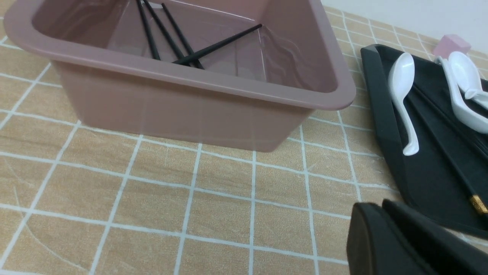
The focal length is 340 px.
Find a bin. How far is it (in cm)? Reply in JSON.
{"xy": [190, 80], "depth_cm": 20.3}
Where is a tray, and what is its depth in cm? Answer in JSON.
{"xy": [381, 115], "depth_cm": 34.3}
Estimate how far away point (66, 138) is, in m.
0.256
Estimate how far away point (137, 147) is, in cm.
26.9
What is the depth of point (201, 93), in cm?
22.6
